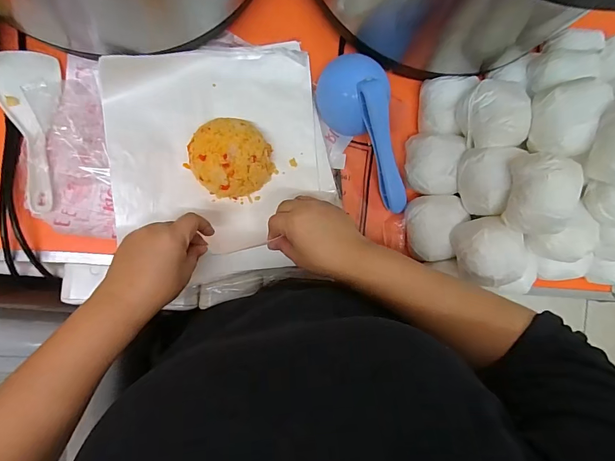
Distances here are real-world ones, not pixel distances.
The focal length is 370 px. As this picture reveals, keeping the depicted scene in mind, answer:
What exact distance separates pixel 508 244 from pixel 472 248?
37 mm

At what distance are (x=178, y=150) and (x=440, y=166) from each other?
323 mm

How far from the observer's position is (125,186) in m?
0.427

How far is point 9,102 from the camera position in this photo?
1.338ft

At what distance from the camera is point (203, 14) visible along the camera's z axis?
15.66 inches

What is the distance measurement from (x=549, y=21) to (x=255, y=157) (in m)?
0.338

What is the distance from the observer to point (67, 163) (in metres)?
0.422

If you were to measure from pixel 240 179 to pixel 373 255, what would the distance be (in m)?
0.176

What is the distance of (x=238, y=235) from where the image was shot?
1.496 feet

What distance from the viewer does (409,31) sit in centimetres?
42.2

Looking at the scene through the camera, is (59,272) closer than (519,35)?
No

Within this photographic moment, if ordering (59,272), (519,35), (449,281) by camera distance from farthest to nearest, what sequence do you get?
(59,272)
(519,35)
(449,281)

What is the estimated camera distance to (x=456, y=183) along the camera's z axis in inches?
17.98

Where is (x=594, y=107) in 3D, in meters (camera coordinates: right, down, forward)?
(0.296, -0.128, 0.383)

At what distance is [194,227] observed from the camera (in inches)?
14.37

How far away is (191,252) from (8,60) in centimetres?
30.4

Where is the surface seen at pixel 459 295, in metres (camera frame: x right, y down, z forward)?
(0.139, 0.060, 0.339)

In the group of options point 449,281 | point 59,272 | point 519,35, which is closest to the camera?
point 449,281

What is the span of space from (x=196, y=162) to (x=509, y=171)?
0.354 metres

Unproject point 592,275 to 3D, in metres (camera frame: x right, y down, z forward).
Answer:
(0.387, 0.060, 0.505)

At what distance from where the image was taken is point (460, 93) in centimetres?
44.6

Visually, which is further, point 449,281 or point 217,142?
point 217,142

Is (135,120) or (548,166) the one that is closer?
(548,166)
